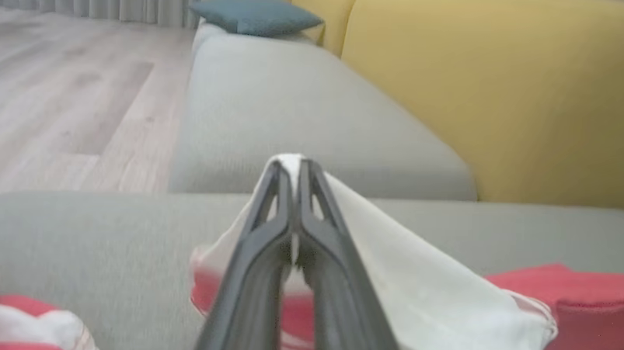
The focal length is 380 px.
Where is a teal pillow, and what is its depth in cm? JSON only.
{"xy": [249, 15], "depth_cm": 165.0}
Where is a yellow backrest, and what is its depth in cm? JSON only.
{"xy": [542, 77], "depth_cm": 65.3}
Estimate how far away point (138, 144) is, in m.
1.317
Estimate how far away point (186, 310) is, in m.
0.285
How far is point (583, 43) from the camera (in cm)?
61.0
